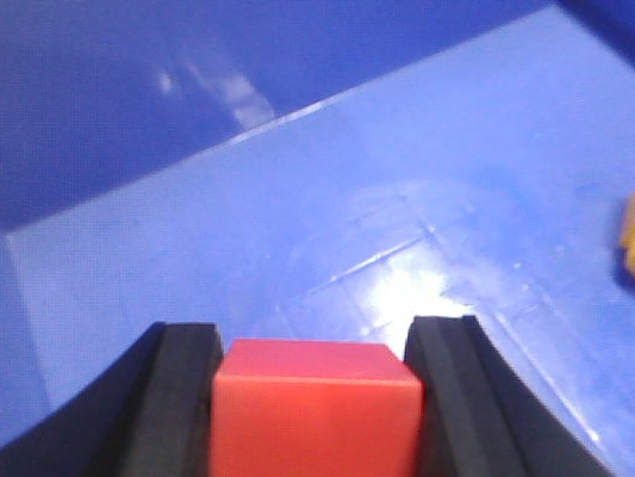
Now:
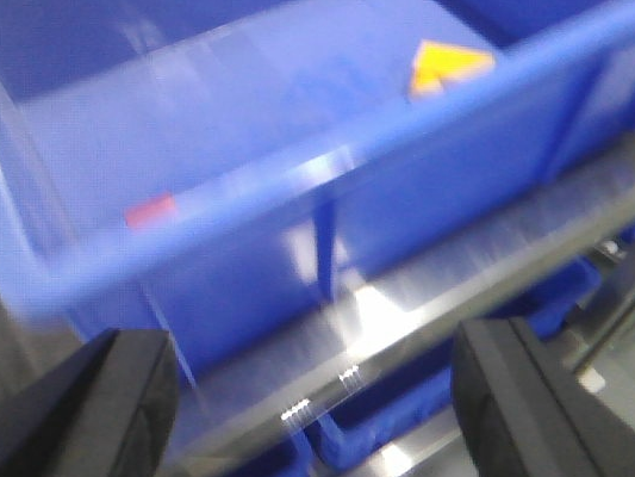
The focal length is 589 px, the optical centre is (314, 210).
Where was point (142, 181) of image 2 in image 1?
hidden
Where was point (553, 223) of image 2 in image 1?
out of view
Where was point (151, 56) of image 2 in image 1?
[200, 154]
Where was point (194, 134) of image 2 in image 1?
[270, 303]
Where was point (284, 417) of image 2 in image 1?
out of view
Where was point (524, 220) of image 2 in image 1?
out of view
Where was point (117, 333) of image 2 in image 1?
on the gripper
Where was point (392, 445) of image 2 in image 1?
out of view
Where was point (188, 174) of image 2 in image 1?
hidden
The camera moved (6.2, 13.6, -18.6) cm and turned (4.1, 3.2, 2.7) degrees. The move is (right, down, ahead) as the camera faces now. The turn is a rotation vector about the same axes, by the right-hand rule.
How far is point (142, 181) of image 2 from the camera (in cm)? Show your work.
Match in image 1: hidden, so can't triangulate
Depth: about 46.1 cm
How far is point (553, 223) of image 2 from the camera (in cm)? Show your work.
Match in image 1: out of view, so can't triangulate
Depth: about 41.0 cm
